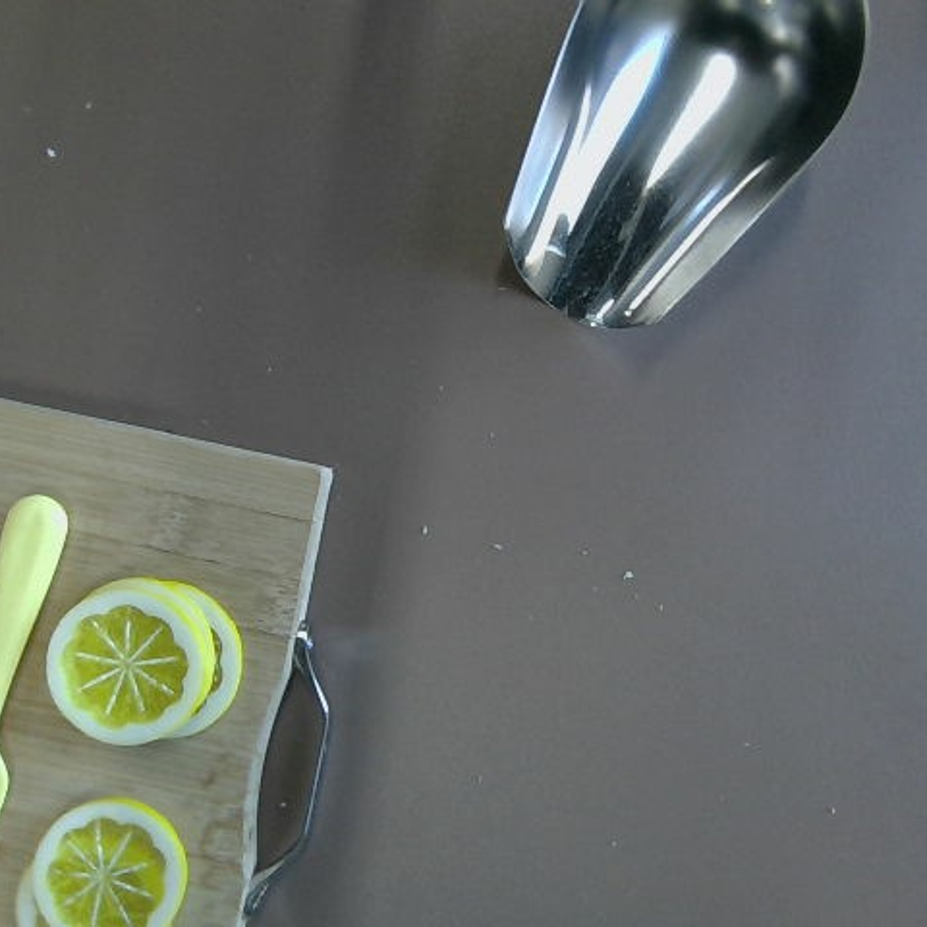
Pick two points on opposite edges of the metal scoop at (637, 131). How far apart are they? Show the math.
True size ≈ 9.0 cm
Edges: (542, 97), (786, 184)
Apparent size = √((786 − 542)² + (184 − 97)²) = 259 px
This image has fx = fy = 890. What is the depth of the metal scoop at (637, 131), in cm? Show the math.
Distance from the camera = focal length × true size / apparent size = 890 × 9.0 / 259 = 30.9 cm
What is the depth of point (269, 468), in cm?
33.2
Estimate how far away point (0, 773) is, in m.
0.33
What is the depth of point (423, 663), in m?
0.35
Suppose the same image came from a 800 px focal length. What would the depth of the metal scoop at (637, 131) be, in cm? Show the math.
Distance from the camera = focal length × true size / apparent size = 800 × 9.0 / 259 = 27.8 cm
